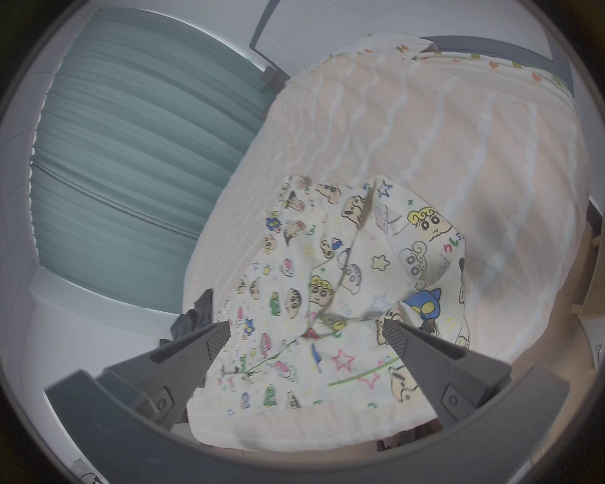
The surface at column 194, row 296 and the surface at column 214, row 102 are 151.9 cm apart.
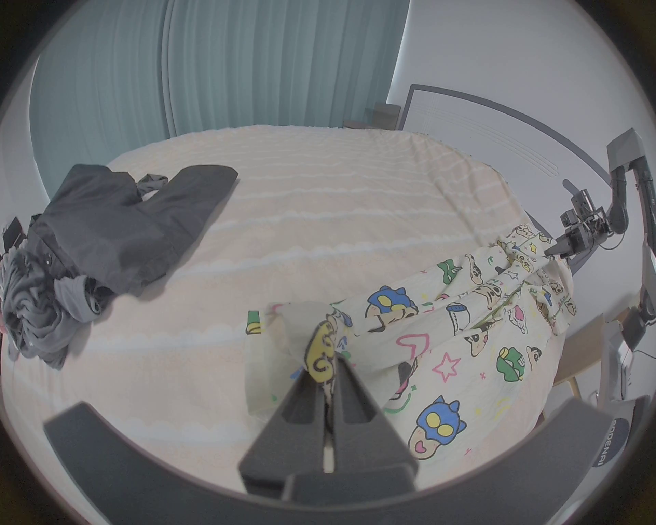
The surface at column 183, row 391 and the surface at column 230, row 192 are 29.8 cm apart.
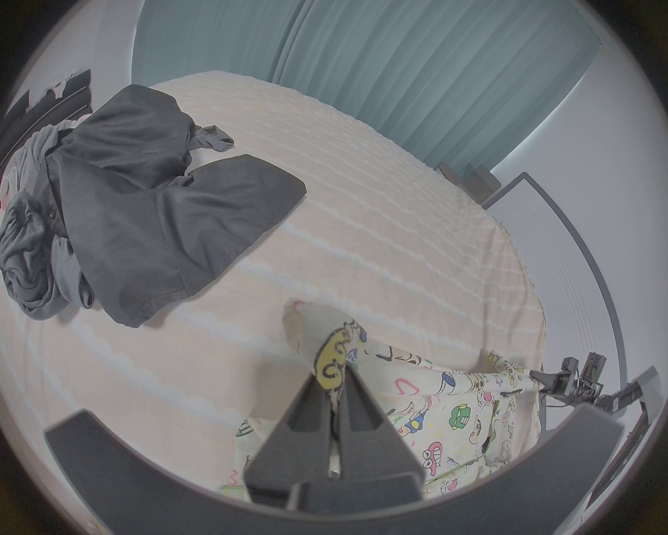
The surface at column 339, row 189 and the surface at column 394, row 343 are 30.0 cm apart.
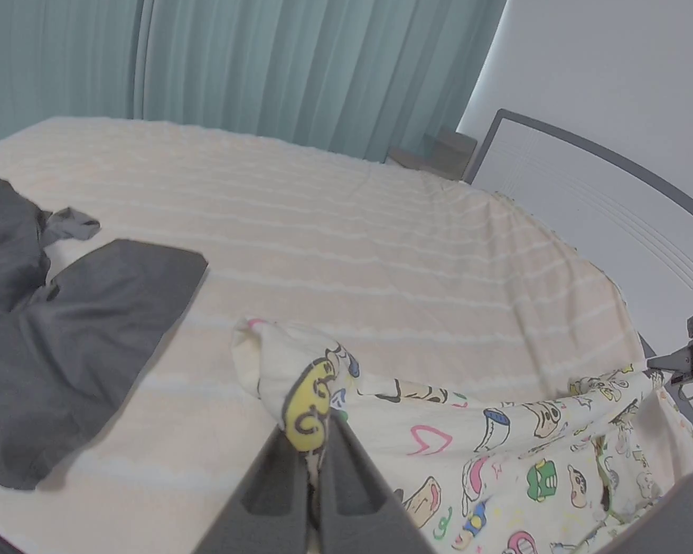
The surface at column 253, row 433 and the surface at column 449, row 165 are 156.6 cm apart.
